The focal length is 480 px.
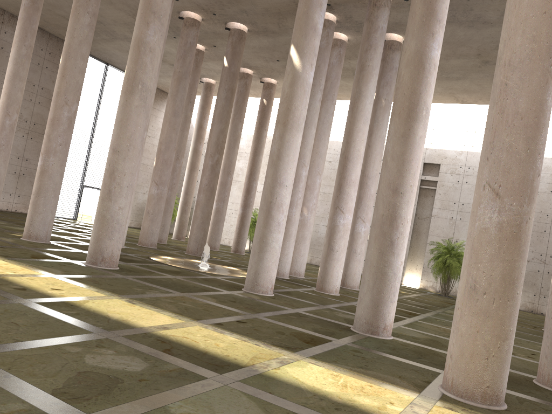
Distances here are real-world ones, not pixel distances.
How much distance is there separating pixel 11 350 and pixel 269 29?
62.4 feet

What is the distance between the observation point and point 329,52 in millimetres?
18935

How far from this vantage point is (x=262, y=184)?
33.6 meters

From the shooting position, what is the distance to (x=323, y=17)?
13.2 m

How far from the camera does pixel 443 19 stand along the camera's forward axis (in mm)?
10069

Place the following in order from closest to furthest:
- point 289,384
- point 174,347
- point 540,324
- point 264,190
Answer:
point 289,384 → point 174,347 → point 264,190 → point 540,324

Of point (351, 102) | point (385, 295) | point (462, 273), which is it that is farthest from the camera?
point (351, 102)

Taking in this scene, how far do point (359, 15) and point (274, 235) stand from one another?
34.5 ft

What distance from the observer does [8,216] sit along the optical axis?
23.3 metres

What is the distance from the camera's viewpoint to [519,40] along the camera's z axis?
6.52m

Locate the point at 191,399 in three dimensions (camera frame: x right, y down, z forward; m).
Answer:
(-0.81, 1.84, 4.57)

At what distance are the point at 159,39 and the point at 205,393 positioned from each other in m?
10.2

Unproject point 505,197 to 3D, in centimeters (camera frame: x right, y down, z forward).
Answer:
(305, -13, 633)

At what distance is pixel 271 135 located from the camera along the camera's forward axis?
3381 cm

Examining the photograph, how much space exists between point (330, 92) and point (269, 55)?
5715 millimetres

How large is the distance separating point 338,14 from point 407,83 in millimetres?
10025

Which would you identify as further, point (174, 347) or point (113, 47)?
point (113, 47)

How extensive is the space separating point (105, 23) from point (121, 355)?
2295 cm

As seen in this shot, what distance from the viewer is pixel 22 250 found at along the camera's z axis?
12402 mm

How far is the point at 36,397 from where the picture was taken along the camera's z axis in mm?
3995

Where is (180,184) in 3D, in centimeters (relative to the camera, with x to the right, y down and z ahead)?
(-744, -174, 3719)

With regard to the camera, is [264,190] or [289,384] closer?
[289,384]

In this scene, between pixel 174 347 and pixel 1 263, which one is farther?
pixel 1 263
